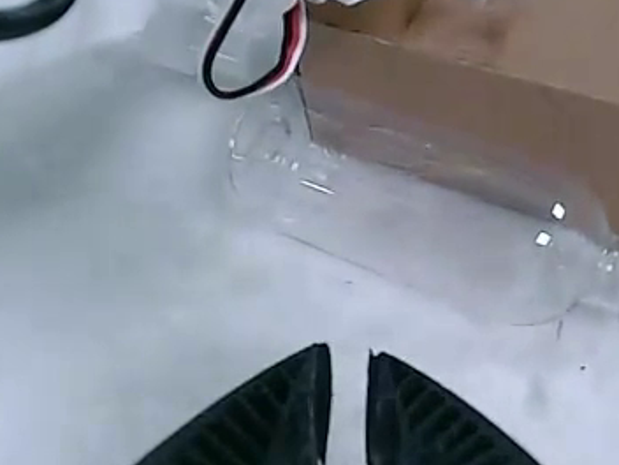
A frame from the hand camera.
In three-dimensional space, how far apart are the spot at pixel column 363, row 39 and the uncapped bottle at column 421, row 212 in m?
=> roughly 0.052m
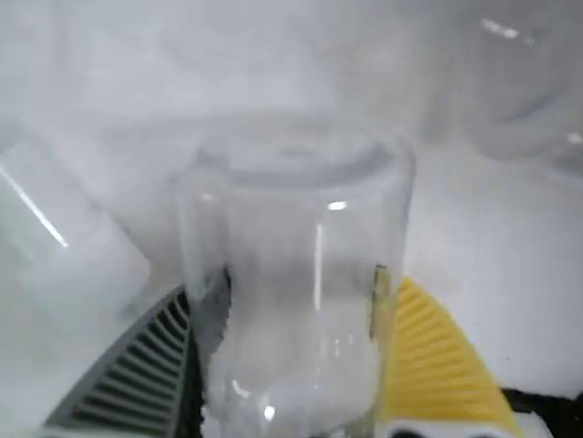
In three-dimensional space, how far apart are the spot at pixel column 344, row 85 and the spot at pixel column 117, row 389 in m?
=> roughly 0.082m
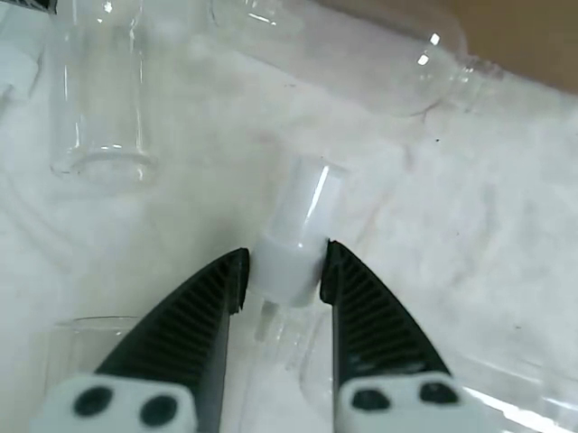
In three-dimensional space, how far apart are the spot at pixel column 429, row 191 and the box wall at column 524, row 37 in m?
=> roughly 0.066m
